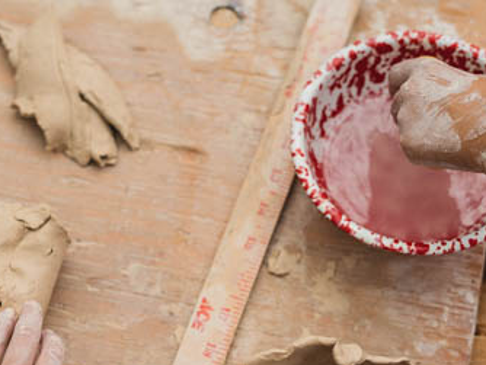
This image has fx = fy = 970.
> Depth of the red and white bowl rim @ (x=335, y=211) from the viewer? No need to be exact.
The red and white bowl rim @ (x=335, y=211) sits about 24 in away.
